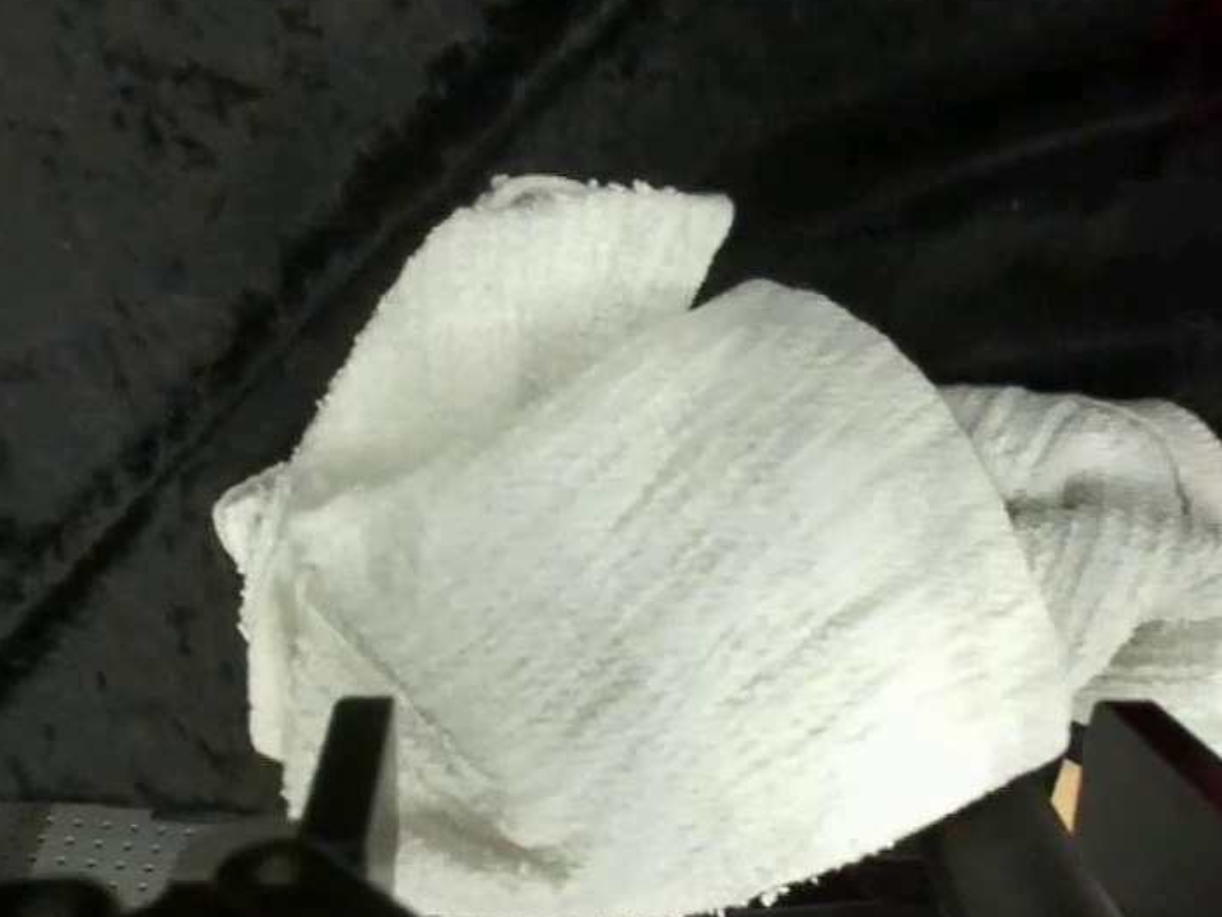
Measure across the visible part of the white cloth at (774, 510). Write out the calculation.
True size ≈ 18.8 cm
Edge pixels: (242, 621), (1198, 422)
Size in the image = √((1198 - 242)² + (621 - 422)²) = 976 px
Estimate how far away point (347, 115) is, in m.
0.233
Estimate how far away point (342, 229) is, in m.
0.242
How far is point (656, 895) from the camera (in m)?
0.212
